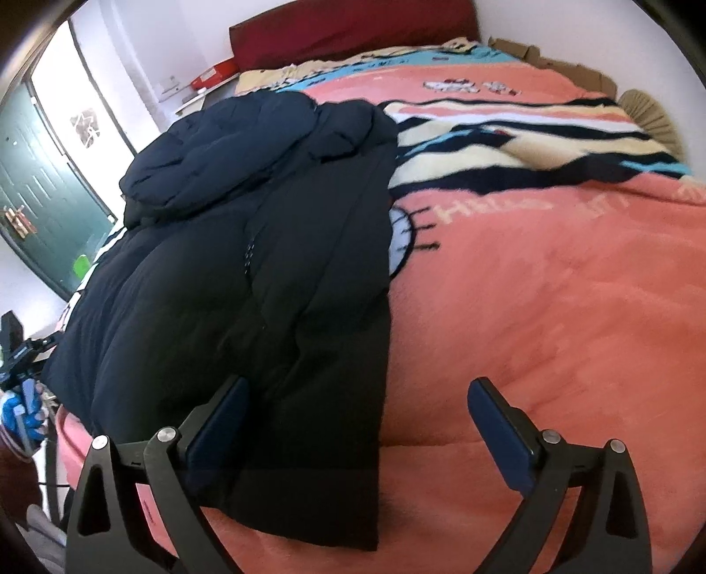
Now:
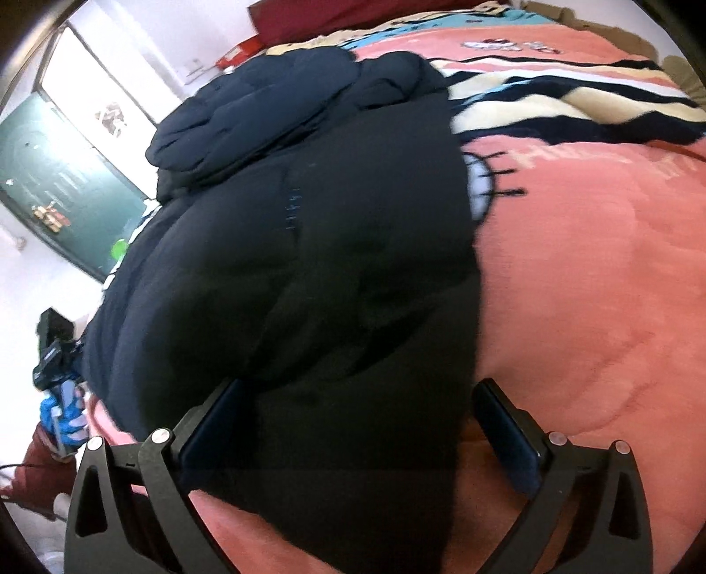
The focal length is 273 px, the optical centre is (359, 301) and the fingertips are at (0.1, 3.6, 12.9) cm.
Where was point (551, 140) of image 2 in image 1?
[481, 190]
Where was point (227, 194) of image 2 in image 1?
[194, 235]
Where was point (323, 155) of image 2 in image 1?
[276, 207]
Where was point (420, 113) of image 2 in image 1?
[361, 175]
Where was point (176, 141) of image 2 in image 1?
[151, 176]
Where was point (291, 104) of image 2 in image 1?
[253, 153]
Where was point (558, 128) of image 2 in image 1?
[490, 178]
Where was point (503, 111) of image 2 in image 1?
[440, 163]
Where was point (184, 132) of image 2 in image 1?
[159, 169]
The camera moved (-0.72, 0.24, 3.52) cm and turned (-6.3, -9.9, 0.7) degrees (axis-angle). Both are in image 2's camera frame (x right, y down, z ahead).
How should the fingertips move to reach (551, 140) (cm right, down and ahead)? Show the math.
In image 1: (481, 190)
Lens distortion: too large to triangulate
Depth ≈ 14.3 cm
Right of the camera ≈ 14.8 cm
Down from the camera ≈ -12.4 cm
From the fingertips = (right, down, depth) - fingertips = (14.8, -12.4, 14.3) - (0.1, 3.6, 12.9) = (14.7, -16.0, 1.4) cm
Would closing now pinch that exact spot? no
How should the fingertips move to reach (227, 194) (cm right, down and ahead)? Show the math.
In image 1: (194, 235)
Lens distortion: too large to triangulate
Depth ≈ 15.8 cm
Right of the camera ≈ -8.9 cm
Down from the camera ≈ -7.2 cm
From the fingertips = (right, down, depth) - fingertips = (-8.9, -7.2, 15.8) - (0.1, 3.6, 12.9) = (-9.0, -10.8, 2.9) cm
Would closing now pinch that exact spot? no
